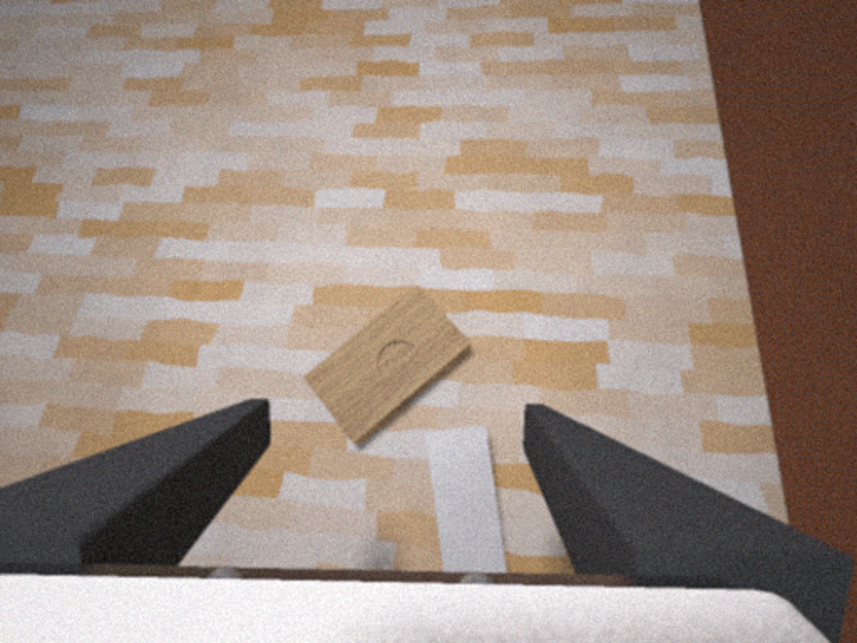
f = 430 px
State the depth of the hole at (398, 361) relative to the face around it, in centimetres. 0.5
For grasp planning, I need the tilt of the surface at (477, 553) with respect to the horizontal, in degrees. 15
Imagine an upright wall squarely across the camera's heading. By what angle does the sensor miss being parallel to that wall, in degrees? 71
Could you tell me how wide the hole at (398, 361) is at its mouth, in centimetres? 3.3
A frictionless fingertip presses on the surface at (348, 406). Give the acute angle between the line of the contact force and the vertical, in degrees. 0
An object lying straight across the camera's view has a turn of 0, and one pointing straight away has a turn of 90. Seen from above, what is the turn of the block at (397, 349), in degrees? 40
